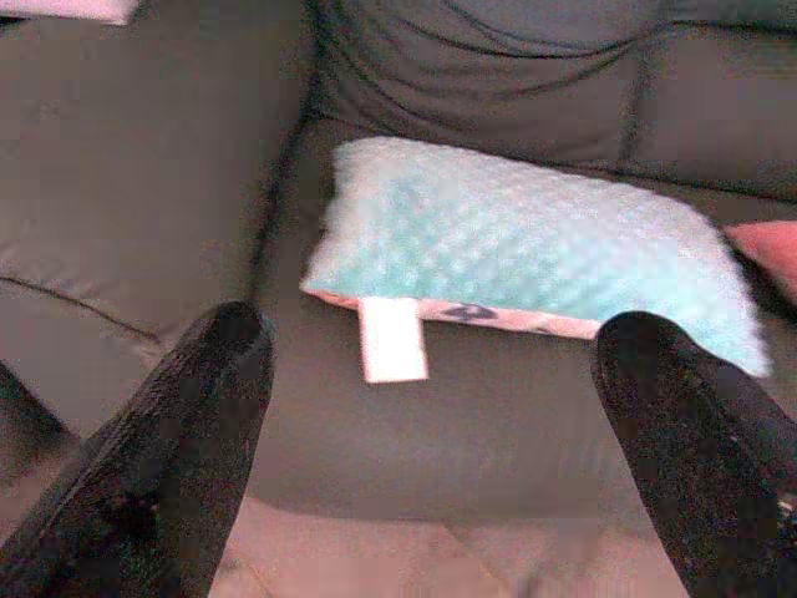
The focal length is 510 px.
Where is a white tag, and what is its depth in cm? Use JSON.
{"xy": [391, 330], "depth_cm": 40.1}
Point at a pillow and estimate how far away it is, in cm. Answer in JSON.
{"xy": [496, 242], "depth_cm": 43.0}
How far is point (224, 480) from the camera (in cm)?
7.6
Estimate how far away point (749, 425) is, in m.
0.065
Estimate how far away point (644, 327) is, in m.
0.091
